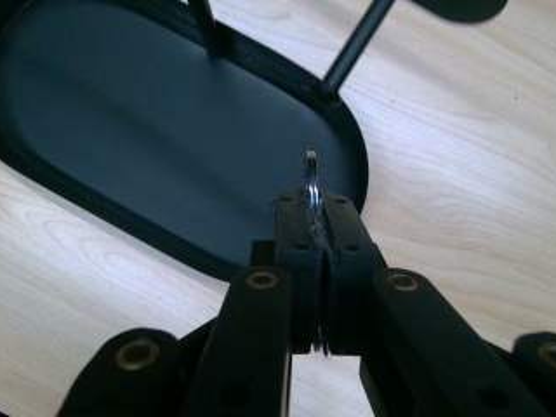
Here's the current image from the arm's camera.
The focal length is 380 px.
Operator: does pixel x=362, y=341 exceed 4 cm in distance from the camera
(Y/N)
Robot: Y
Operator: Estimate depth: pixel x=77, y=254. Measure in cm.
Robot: Maybe 28.1 cm.
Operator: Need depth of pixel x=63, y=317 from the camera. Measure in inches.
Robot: I'd say 11.0 in.
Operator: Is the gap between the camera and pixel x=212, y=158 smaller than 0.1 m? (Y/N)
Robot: N
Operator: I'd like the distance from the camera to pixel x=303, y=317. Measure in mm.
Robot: Pixel x=303, y=317 sits about 83 mm away.
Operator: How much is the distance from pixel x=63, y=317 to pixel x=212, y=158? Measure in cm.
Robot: Straight line: 16.2 cm.
